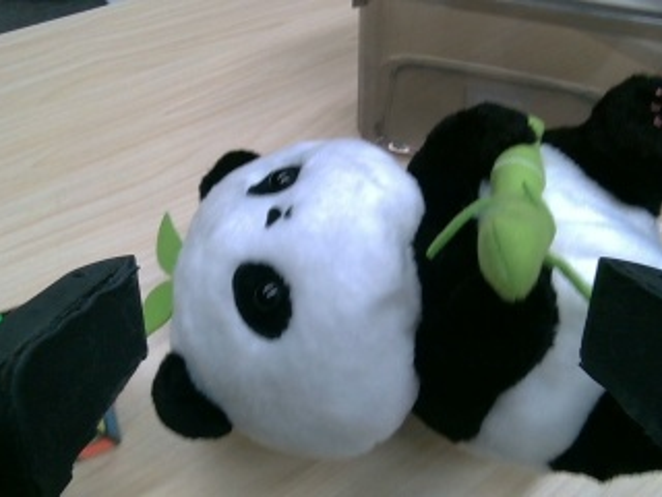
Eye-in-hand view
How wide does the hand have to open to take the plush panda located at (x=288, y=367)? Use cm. Somewhere near 9.0 cm.
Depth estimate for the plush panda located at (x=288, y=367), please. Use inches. I'd estimate 5.8 in.
